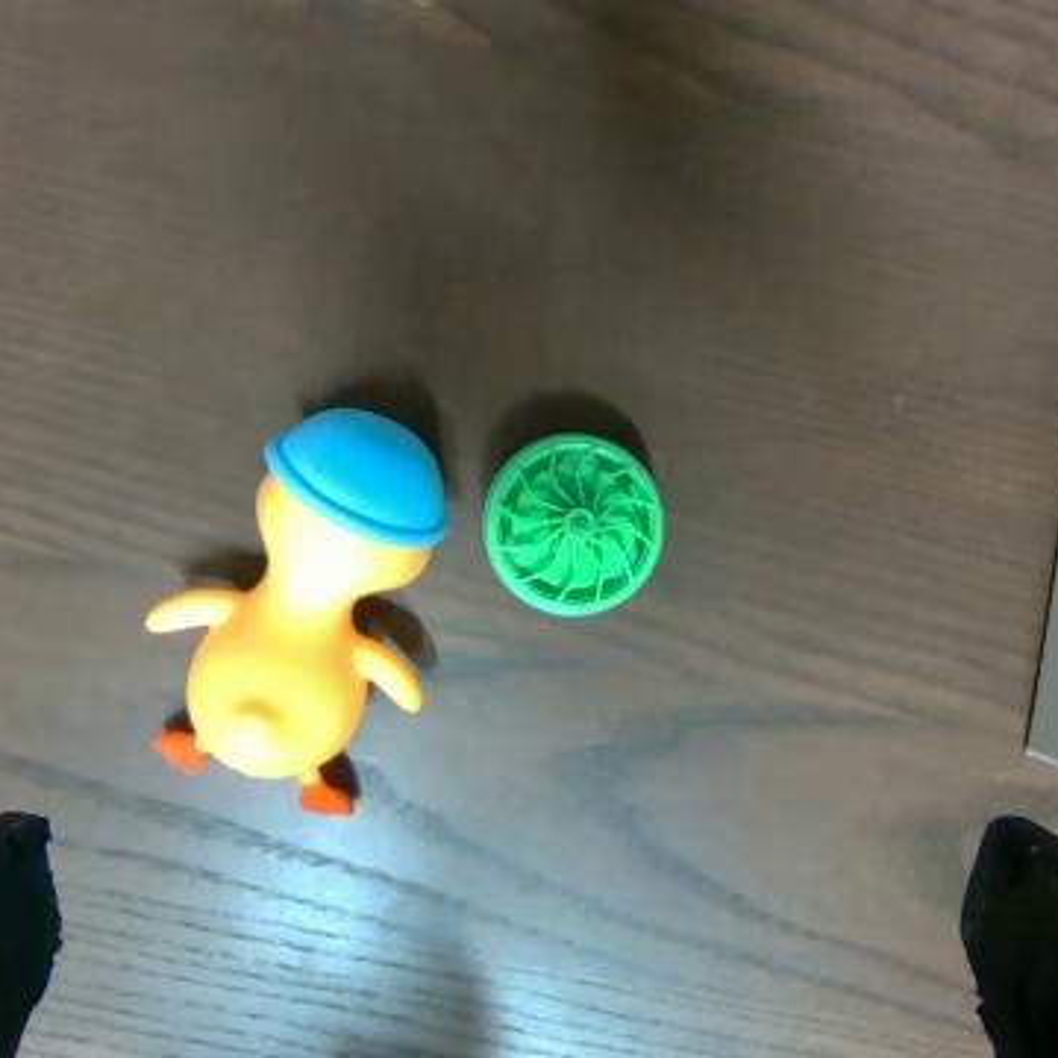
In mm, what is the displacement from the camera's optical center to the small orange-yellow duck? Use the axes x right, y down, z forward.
[-38, -9, 247]
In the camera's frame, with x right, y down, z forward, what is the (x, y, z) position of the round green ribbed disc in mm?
[21, -8, 270]
